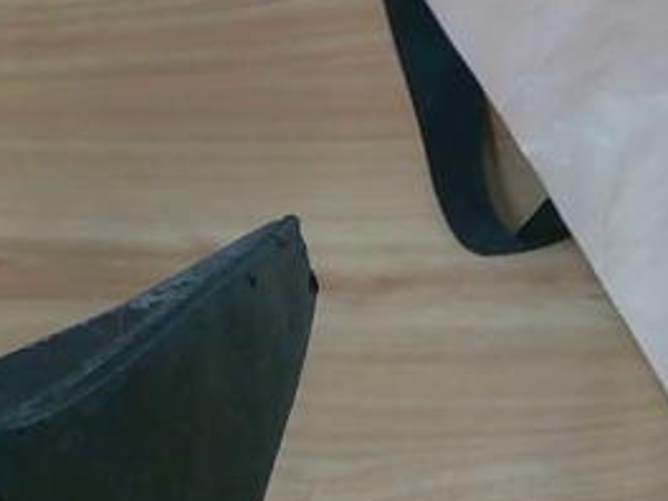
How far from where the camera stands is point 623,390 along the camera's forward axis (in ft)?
1.130

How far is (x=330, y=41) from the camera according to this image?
0.396 m

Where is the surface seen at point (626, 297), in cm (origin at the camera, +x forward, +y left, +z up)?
(34.2, -9.2, -1.6)

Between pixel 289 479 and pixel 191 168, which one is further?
pixel 191 168

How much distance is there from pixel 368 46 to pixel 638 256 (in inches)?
4.87

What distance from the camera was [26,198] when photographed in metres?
0.422

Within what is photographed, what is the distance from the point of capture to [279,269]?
0.142 m

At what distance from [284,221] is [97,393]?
58mm

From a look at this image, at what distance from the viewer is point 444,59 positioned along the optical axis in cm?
37.9

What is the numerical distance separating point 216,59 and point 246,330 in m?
0.289

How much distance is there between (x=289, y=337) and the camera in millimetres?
148

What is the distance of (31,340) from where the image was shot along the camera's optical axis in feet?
1.354

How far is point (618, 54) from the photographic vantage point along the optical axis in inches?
13.57

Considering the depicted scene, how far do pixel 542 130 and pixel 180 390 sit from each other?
240 millimetres

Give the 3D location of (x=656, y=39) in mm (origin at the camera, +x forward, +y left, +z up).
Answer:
(343, -104, 69)

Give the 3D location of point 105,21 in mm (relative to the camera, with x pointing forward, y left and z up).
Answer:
(425, 80, 84)

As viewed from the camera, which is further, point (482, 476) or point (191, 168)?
point (191, 168)

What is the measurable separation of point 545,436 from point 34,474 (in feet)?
0.912

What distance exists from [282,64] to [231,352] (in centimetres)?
28.4

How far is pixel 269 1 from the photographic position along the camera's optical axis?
40.6 centimetres
